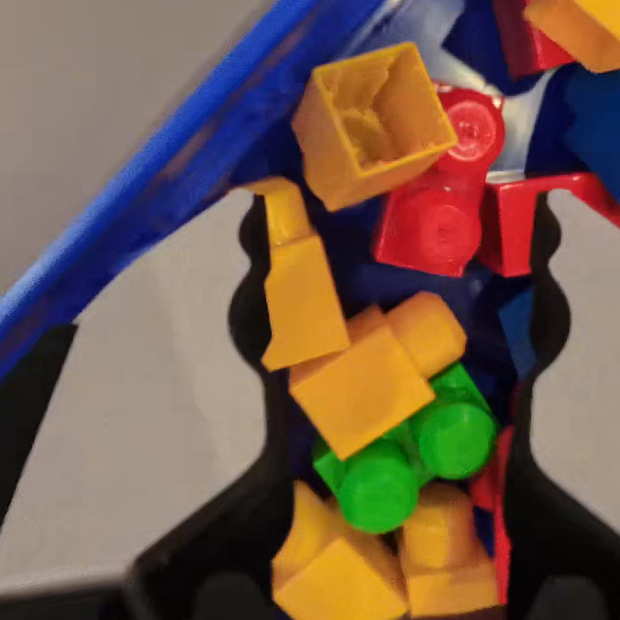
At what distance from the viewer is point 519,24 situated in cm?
19.7

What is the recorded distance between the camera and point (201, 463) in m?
0.08

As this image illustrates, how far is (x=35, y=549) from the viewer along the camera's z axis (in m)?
0.07

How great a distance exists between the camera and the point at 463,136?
0.19 m

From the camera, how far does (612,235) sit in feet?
0.34

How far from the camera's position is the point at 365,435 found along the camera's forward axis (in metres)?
0.22
